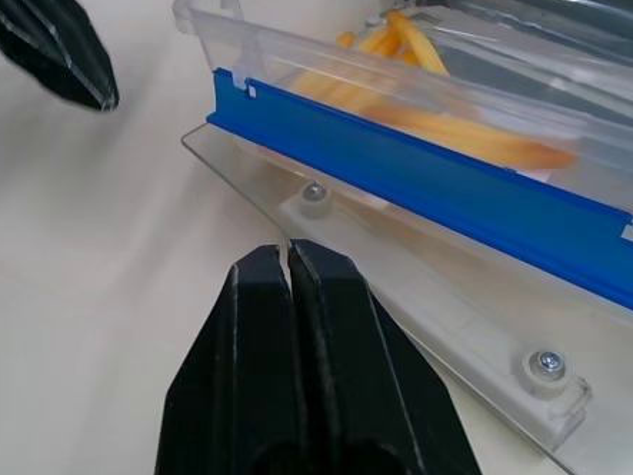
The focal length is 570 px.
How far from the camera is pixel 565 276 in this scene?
15.4cm

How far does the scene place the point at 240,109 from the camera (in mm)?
202

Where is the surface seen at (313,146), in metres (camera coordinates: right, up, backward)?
(-0.001, 0.031, -0.192)

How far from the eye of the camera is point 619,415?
0.175m

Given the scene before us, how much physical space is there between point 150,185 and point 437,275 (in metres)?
0.145

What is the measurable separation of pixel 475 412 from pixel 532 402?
0.021m

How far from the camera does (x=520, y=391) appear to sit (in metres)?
0.169

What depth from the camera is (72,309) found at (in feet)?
0.747

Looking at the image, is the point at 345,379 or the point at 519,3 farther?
the point at 519,3

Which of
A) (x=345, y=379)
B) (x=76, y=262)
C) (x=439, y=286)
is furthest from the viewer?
(x=76, y=262)

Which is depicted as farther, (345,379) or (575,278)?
(575,278)

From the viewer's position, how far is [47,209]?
0.884 ft

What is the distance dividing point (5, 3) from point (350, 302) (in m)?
0.178

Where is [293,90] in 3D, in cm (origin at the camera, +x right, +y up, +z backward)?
(-0.8, 5.2, -19.7)

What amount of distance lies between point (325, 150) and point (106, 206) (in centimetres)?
12.9

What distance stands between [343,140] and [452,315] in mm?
67

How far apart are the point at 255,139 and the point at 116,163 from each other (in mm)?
117

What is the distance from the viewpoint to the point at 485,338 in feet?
0.599

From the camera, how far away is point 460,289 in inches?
8.28

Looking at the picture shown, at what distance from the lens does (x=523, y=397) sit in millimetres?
168

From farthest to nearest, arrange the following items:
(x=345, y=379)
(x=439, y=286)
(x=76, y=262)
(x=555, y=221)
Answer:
(x=76, y=262), (x=439, y=286), (x=555, y=221), (x=345, y=379)

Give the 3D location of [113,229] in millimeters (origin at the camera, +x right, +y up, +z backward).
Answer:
(-94, 4, -254)

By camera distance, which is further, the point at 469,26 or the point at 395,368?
the point at 469,26
